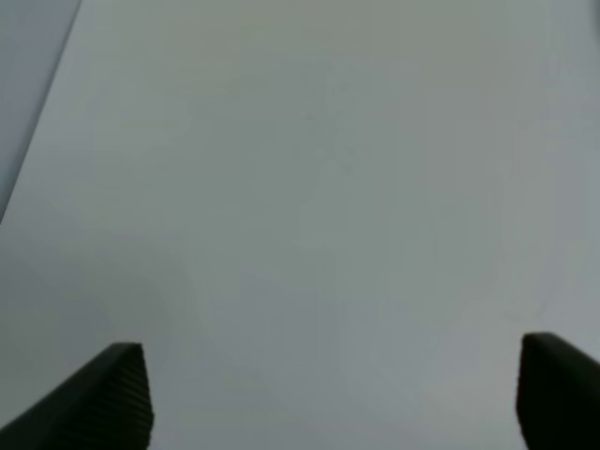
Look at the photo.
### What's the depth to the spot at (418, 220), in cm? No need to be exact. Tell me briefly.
Along the camera's viewing axis, the spot at (418, 220) is 44 cm out.

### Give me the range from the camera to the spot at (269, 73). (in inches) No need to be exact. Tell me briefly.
The spot at (269, 73) is at a depth of 19 in.

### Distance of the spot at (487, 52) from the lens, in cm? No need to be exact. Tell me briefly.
The z-distance from the camera to the spot at (487, 52) is 51 cm.

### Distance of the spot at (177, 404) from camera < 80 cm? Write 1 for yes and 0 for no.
1

